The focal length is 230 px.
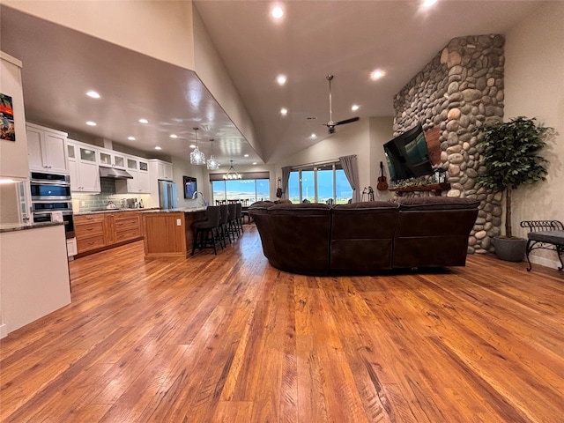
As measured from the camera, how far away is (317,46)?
3.43 metres

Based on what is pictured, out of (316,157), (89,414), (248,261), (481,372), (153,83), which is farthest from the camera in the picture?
(316,157)

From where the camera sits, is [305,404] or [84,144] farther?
[84,144]

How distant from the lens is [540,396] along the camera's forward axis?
1160 mm

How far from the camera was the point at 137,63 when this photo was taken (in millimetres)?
2516

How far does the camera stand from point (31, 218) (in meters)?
3.63

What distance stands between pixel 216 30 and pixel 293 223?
108 inches

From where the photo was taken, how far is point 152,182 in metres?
7.23

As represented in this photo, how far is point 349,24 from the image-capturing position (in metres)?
3.03

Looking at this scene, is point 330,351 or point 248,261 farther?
point 248,261

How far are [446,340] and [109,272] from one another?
4.18 meters

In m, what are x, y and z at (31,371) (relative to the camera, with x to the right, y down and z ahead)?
(-1.56, 1.00, 1.43)

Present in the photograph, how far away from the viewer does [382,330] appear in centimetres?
176

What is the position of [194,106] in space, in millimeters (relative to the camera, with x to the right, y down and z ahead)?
(-1407, -1690, 3678)

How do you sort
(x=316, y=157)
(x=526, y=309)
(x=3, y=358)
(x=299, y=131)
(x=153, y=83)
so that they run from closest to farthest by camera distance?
(x=3, y=358) < (x=526, y=309) < (x=153, y=83) < (x=299, y=131) < (x=316, y=157)

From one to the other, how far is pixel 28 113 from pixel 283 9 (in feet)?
15.1

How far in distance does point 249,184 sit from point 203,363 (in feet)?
34.3

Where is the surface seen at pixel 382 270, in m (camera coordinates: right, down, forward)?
(1.31, 0.78, 3.01)

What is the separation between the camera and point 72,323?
6.56 feet

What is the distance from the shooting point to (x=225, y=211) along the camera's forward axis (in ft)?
16.7

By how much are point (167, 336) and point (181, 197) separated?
26.9 ft

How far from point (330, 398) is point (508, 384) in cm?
97

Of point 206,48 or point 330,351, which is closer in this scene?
point 330,351
